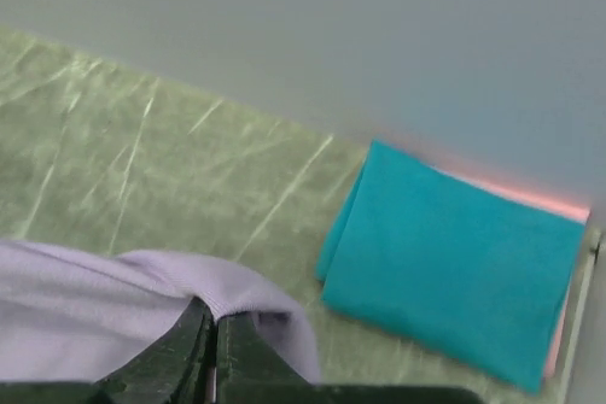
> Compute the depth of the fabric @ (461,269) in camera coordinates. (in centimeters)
About 51.1 centimeters
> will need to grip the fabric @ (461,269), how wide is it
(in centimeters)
About 25.5 centimeters
